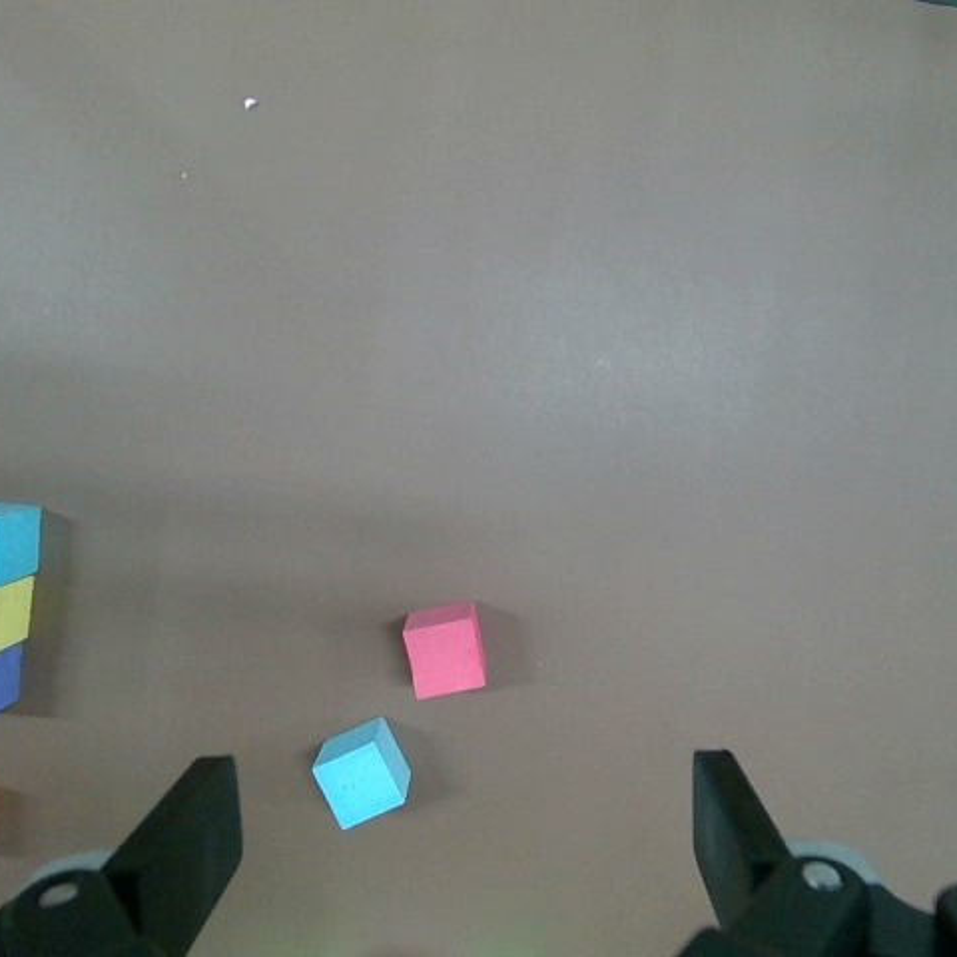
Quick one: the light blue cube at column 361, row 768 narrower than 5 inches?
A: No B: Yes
B
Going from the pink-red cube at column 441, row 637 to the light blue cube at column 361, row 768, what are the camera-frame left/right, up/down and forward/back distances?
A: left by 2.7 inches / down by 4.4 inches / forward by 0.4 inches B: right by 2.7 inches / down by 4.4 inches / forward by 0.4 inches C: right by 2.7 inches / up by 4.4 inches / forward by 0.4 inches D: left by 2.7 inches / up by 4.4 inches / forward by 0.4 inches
A
